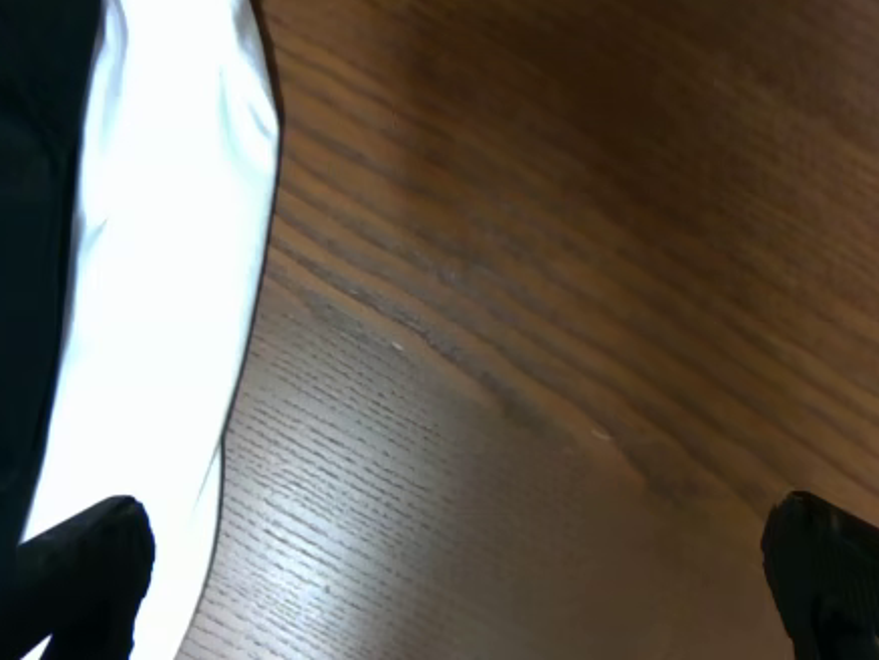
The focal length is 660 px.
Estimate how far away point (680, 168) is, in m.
0.225
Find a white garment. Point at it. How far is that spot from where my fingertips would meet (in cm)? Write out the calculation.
Where the fingertips would meet: pixel (454, 530), depth ≈ 9.5 cm
White garment: pixel (182, 119), depth ≈ 21.0 cm
Ahead = object depth - fingertip depth = 21.0 - 9.5 = 11.5 cm
Right of the fingertips ≈ -8.9 cm
Down from the fingertips ≈ -9.1 cm
Distance = √(ahead² + right² + down²) = √(11.5² + (-8.9)² + (-9.1)²) = 17.2 cm
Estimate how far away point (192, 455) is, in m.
0.227
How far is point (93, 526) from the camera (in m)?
0.081
